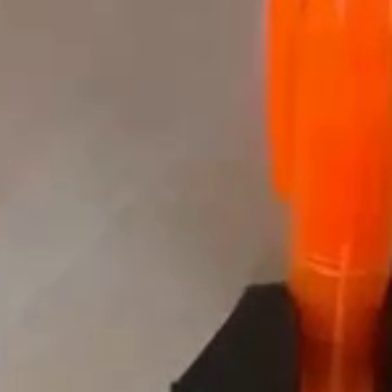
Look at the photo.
From this vantage point, how far off is the orange marker @ (340, 132)? Answer in a sentence.

The orange marker @ (340, 132) lies at roughly 2.9 inches from the camera.

what is distance between the point at (174, 206) and the point at (119, 85)
Answer in a sentence.

distance from the point at (174, 206) to the point at (119, 85) is roughly 0.5 inches

From the viewpoint of this shot, is the point at (174, 206) under 4 inches away?

Yes.

depth of the point at (209, 98)
Answer in a sentence.

The point at (209, 98) lies at roughly 2.9 inches from the camera.

